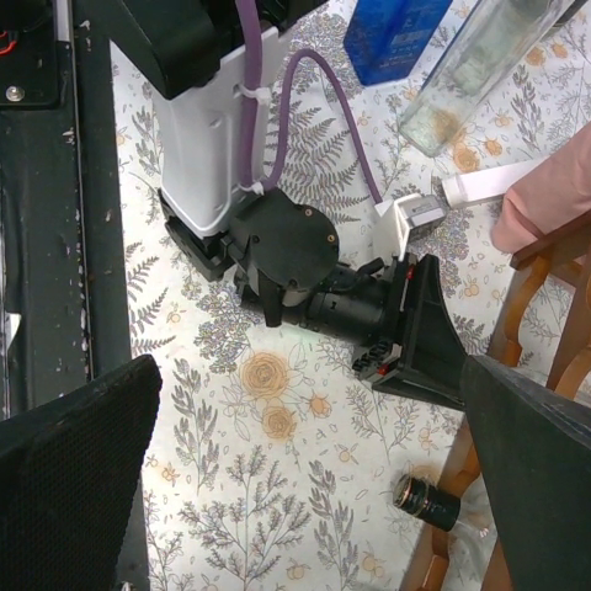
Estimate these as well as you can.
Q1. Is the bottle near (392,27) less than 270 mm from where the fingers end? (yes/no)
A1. No.

